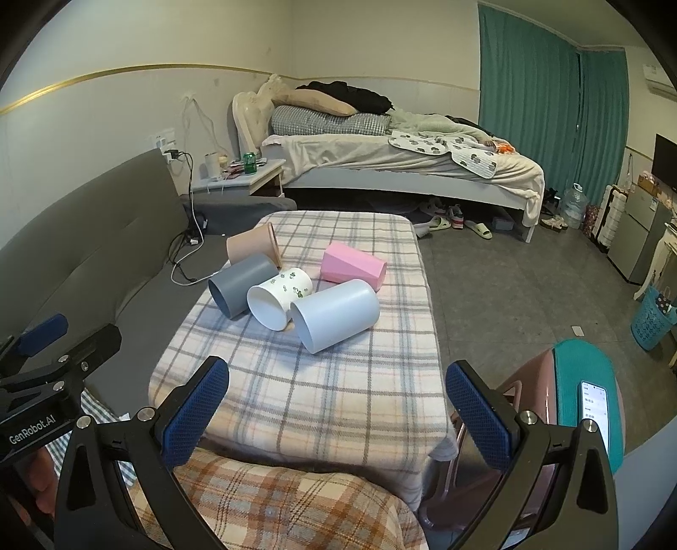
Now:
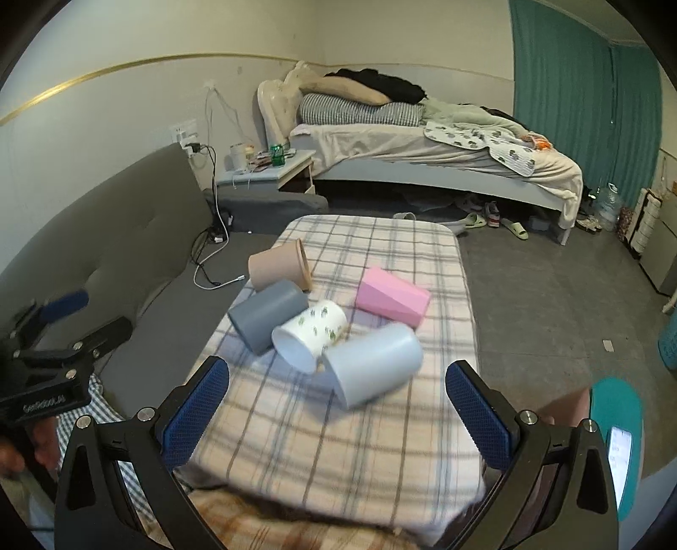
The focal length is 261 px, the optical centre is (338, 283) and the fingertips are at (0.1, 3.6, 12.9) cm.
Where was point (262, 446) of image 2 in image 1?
[238, 394]
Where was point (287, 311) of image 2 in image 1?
[261, 277]
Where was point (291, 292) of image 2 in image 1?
[264, 263]
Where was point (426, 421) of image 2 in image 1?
[388, 366]
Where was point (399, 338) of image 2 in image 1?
[357, 290]
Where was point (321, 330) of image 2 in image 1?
[290, 288]
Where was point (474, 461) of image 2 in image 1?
[439, 401]
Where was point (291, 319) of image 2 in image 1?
[264, 281]
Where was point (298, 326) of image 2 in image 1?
[270, 284]
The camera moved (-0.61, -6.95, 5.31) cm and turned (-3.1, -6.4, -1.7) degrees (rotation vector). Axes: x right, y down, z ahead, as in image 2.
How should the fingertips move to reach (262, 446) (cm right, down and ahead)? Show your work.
Same point in image 1: (238, 394)
Lens distortion: too large to triangulate
Depth ≈ 24.8 cm
Right of the camera ≈ -8.7 cm
Down from the camera ≈ 18.7 cm
Offset = (right, down, depth) − fingertips = (-8.7, 18.7, 24.8) − (0.1, 3.6, 12.9) = (-8.8, 15.1, 11.9) cm
Between the fingers? no
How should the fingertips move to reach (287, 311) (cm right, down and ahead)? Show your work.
Same point in image 1: (261, 277)
Lens distortion: small
Corrected for the turn = (261, 277) rotated by (3.1, 6.4, 1.7) degrees = (292, 261)
Disparity in y = 261 − 311 = -50 px
Pixels from centre = 261 − 283 = -22 px
Depth = (focal length × move down − pixels from centre × move ahead) ÷ disparity = (261 × (-6.95) − (-22) × 5.31) ÷ (-50) = (-1813.95 − (-116.82)) ÷ (-50) = -1697.13 ÷ (-50) = 33.9 cm
Right of the camera = (x − centre x) × depth ÷ focal length = (287 − 338) × 33.9 ÷ 261 = -6.6 cm
Down from the camera = (y − centre y) × depth ÷ focal length = (311 − 283) × 33.9 ÷ 261 = 3.6 cm
Offset = (right, down, depth) − fingertips = (-6.6, 3.6, 33.9) − (0.1, 3.6, 12.9) = (-6.7, 0.0, 21.0) cm
Between the fingers? no
